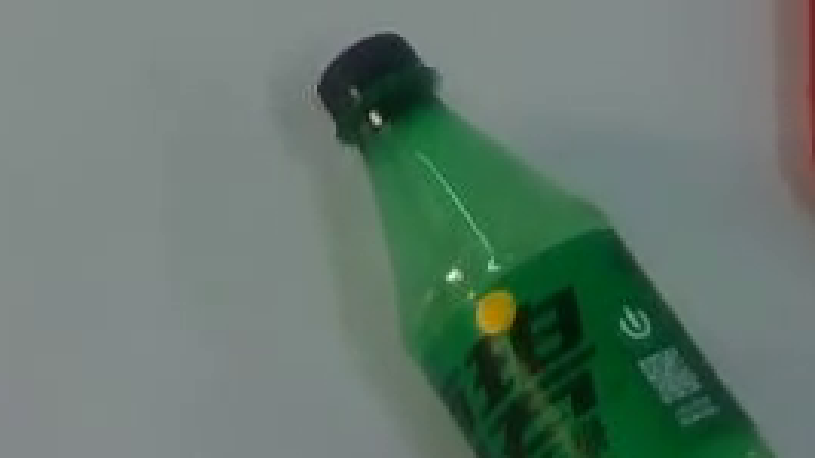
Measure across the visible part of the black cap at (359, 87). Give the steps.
True size: about 2.9 cm
Opposite edges: (326, 108), (417, 53)
Size in the image = sqrt((417 - 326)^2 + (108 - 53)^2) = 106 px
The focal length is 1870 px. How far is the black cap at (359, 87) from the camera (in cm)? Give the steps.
Depth = focal length * true size / size in the image = 1870 * 2.9 / 106 = 51.2 cm
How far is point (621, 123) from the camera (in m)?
0.55
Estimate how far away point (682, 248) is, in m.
0.53
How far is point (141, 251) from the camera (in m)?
0.50
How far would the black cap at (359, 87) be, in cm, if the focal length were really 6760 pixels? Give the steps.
Depth = focal length * true size / size in the image = 6760 * 2.9 / 106 = 184.9 cm
